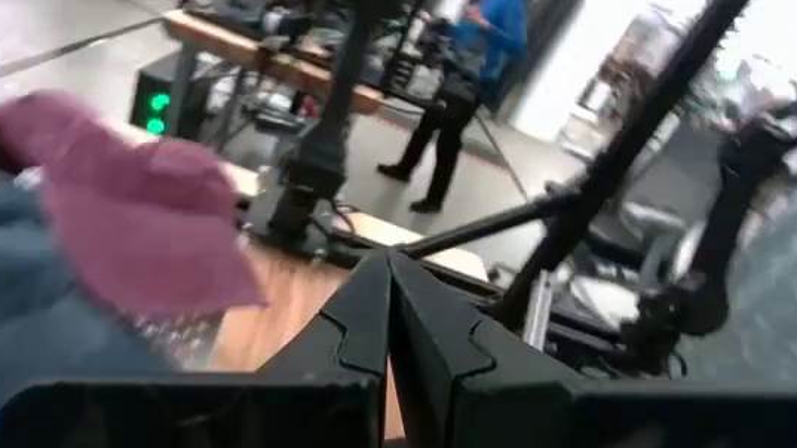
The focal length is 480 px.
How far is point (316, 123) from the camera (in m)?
0.649
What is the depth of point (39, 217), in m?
0.287
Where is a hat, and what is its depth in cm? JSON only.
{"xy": [137, 201], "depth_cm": 30.9}
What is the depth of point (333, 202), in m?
0.734
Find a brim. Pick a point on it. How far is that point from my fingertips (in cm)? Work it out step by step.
Where the fingertips would meet: pixel (384, 284), depth ≈ 11.0 cm
Brim: pixel (156, 257), depth ≈ 29.5 cm
Forward = object depth − fingertip depth = 29.5 − 11.0 = 18.5 cm
Right of the fingertips ≈ -12.3 cm
Down from the fingertips ≈ 1.6 cm
Distance = √(forward² + right² + down²) = √(18.5² + (-12.3)² + 1.6²) = 22.3 cm
